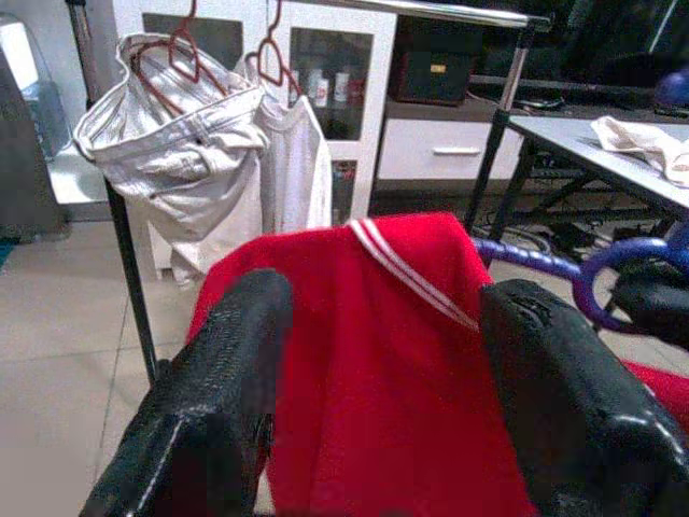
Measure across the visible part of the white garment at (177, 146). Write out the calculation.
Physical size: about 22.4 cm
Endpoints: (118, 191), (256, 87)
Size in the image = sqrt((256 - 118)^2 + (191 - 87)^2) = 173 px
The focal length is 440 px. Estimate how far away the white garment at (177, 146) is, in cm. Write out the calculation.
Distance from the camera = focal length * physical size / size in the image = 440 * 22.4 / 173 = 57.0 cm
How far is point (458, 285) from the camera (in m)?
0.18
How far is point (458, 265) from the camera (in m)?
0.18
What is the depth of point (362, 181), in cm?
136.5
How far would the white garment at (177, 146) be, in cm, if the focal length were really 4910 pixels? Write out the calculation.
Distance from the camera = focal length * physical size / size in the image = 4910 * 22.4 / 173 = 635.7 cm
